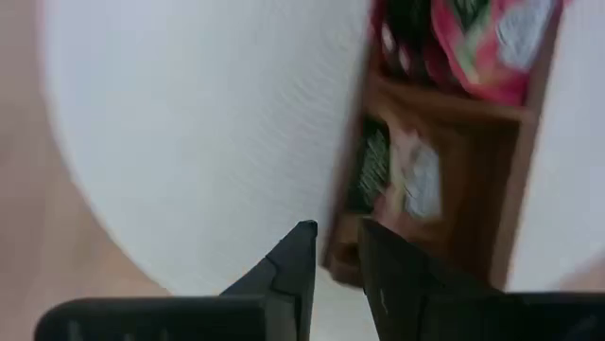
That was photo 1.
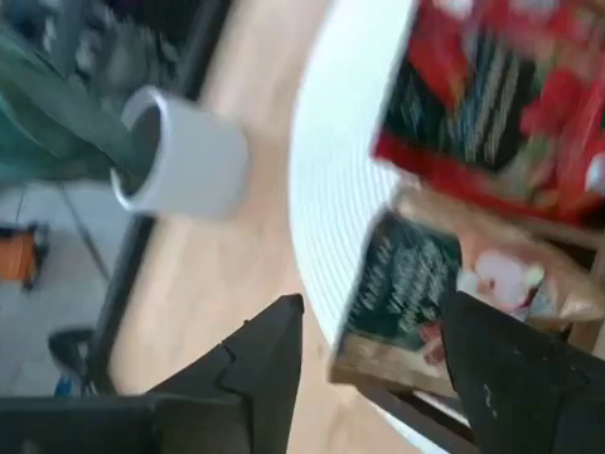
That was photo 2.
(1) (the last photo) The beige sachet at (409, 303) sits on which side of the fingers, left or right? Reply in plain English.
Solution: The beige sachet at (409, 303) is positioned to the gripper's right.
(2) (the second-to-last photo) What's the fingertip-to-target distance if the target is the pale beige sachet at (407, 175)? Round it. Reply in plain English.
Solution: The Euclidean distance from the gripper fingertips to the pale beige sachet at (407, 175) is 5 cm.
